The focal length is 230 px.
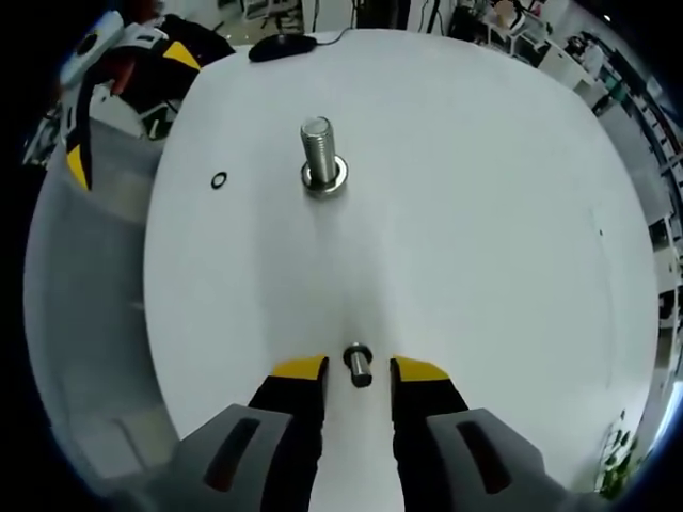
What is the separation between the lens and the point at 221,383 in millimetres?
143

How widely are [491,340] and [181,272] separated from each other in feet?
0.894

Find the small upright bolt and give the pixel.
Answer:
(358, 364)

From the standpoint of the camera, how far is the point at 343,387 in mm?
145

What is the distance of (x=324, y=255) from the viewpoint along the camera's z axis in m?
0.166

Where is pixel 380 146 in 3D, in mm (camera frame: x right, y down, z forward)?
(28, -104, 188)

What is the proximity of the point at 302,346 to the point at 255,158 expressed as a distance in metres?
0.171

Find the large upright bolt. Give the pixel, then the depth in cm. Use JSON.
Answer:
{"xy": [321, 159], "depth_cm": 13.4}

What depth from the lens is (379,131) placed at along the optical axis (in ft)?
0.630

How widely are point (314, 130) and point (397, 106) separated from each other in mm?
149

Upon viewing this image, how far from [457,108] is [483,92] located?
0.311ft

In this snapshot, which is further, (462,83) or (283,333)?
(462,83)

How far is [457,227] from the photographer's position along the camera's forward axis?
0.561 feet

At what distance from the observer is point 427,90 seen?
0.694ft

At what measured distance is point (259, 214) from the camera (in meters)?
0.173

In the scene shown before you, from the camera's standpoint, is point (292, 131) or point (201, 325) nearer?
point (201, 325)

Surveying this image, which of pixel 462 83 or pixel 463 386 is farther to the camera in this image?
pixel 462 83

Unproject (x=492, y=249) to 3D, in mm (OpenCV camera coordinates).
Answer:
(123, -10, 167)

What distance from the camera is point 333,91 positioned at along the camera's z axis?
20.8 centimetres
